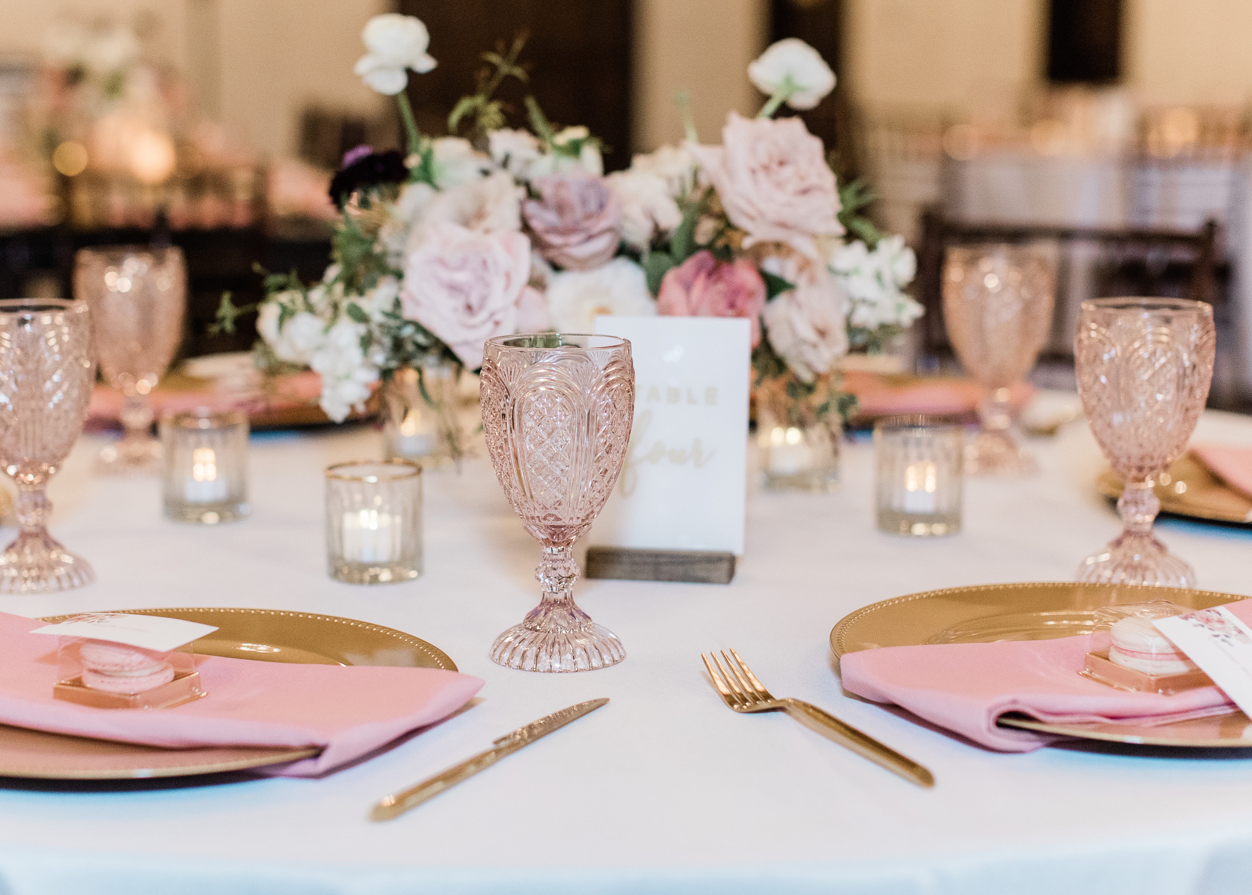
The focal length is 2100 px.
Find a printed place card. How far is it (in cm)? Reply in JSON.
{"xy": [681, 436], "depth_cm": 125.4}
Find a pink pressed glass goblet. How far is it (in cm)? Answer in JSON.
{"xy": [557, 476], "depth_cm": 106.0}
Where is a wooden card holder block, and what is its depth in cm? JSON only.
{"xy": [661, 565], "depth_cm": 123.5}
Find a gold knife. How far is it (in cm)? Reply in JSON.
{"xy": [480, 761], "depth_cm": 93.7}
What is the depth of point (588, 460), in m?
1.059
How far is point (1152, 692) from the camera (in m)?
0.980
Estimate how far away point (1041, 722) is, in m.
0.959
